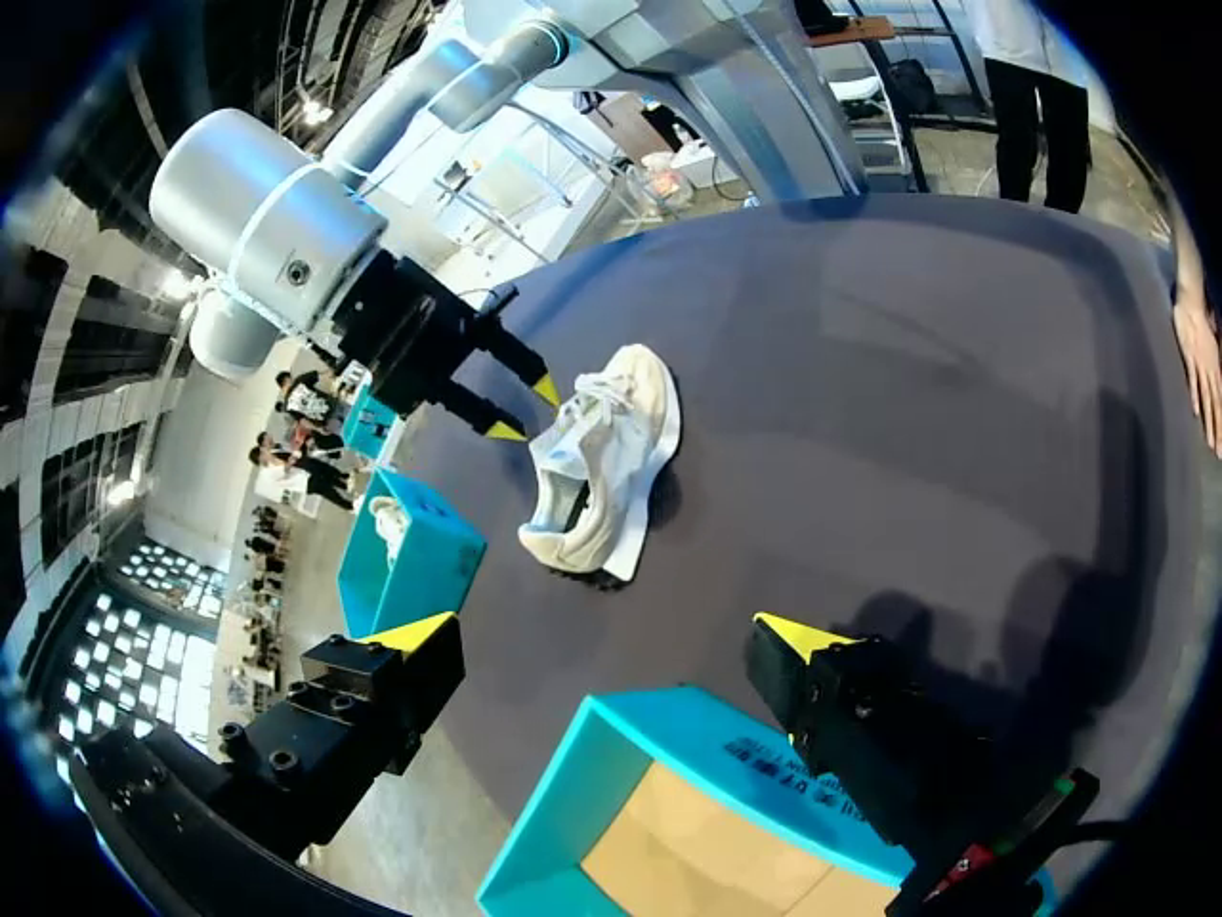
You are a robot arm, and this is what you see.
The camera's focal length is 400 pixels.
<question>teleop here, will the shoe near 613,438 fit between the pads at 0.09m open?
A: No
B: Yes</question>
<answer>A: No</answer>
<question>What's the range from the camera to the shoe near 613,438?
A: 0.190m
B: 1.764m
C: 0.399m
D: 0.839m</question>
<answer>C: 0.399m</answer>
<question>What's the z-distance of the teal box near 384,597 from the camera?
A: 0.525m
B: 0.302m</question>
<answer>A: 0.525m</answer>
